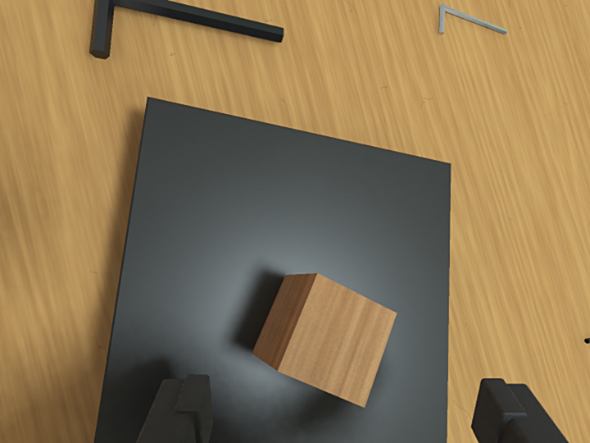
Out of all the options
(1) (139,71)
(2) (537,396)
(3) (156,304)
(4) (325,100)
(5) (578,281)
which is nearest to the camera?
(3) (156,304)

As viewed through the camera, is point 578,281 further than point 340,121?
Yes

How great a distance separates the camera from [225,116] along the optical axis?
0.569 feet

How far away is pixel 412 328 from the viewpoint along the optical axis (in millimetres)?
190

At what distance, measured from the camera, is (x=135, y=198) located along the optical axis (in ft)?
0.514

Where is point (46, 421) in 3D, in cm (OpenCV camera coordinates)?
(-9.5, 7.6, 15.6)

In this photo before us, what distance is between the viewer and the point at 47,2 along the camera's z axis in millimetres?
176

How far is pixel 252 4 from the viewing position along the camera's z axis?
210 mm

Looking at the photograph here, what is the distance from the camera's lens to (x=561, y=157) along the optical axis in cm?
27.2

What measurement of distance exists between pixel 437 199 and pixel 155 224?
5.33 inches

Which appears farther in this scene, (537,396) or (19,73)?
(537,396)

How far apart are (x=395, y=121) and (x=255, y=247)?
0.381 feet

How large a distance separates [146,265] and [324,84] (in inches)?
5.17

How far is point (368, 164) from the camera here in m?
0.194

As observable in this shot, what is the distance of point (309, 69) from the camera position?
21.6 cm

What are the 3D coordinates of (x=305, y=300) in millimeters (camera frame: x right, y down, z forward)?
(3, 27, 139)

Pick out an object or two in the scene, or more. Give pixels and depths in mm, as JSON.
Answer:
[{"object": "hex key", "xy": [172, 12], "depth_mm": 189}, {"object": "box", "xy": [237, 257], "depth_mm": 167}, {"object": "cube", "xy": [325, 336], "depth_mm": 138}]
